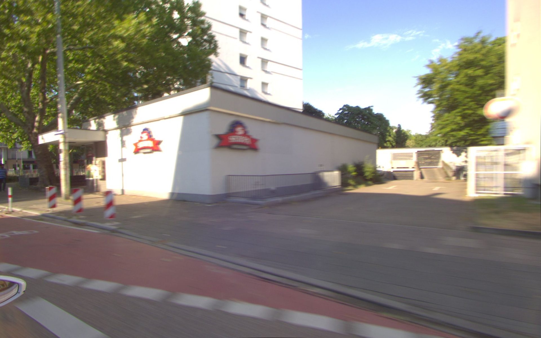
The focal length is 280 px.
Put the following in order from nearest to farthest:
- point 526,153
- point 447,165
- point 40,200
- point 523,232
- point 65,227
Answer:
point 523,232 → point 65,227 → point 526,153 → point 40,200 → point 447,165

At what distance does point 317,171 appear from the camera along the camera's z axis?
583 inches

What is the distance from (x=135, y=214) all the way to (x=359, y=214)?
280 inches

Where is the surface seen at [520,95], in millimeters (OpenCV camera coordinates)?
(12603, -3823, 13971)

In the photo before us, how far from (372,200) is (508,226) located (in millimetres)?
6328

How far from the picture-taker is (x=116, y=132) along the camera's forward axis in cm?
1541

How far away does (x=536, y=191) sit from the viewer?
35.6 feet

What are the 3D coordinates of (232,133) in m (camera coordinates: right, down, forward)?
(-1.61, -1.63, 11.47)

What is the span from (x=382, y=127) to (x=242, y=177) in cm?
5898

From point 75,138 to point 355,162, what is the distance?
1959cm

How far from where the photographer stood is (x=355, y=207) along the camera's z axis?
33.3ft

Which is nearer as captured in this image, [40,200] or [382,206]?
[382,206]

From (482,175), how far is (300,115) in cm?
934

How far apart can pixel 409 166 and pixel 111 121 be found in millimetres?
36867

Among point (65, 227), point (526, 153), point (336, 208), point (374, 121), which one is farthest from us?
point (374, 121)

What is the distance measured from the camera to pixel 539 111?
10.0 meters

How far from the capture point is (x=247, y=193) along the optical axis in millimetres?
12439

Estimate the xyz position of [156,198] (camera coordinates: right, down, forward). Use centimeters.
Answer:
(-533, 107, 1288)

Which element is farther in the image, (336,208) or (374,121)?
(374,121)

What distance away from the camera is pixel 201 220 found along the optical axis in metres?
8.04

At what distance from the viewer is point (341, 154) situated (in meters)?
21.0

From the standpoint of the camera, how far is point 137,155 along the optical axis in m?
14.1
